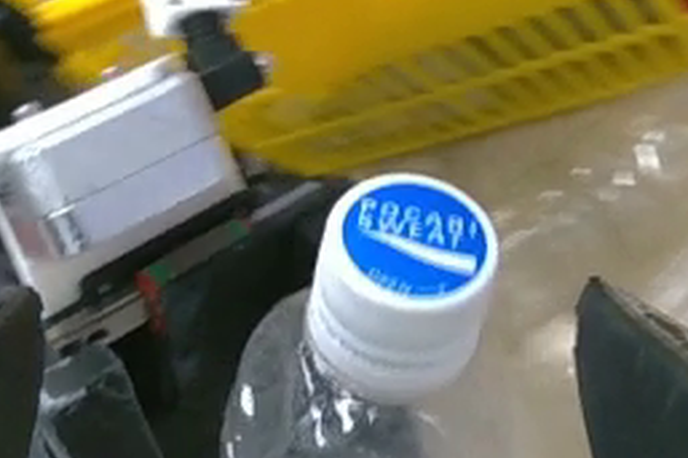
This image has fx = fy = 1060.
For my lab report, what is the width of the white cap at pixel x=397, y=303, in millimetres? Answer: It measures about 28 mm.
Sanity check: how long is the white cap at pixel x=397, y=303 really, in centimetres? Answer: 4.0 cm or so.
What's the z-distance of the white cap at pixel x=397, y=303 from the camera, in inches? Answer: Depth: 6.6 in.
